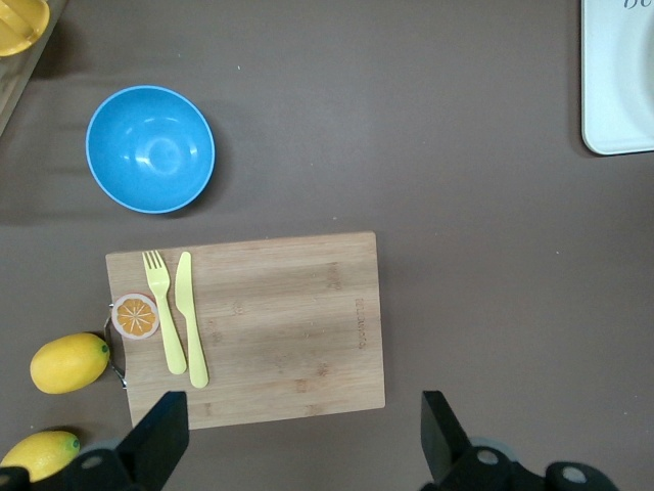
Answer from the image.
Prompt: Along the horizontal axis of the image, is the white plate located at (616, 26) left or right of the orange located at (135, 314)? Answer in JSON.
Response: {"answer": "right"}

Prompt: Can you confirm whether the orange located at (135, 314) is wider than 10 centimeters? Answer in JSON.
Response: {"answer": false}

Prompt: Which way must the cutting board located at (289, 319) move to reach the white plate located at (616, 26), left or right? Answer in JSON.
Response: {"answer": "right"}

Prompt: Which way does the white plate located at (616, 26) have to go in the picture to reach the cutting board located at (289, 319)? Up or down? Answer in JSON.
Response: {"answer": "down"}

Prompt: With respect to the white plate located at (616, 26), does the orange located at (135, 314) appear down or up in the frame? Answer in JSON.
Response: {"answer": "down"}

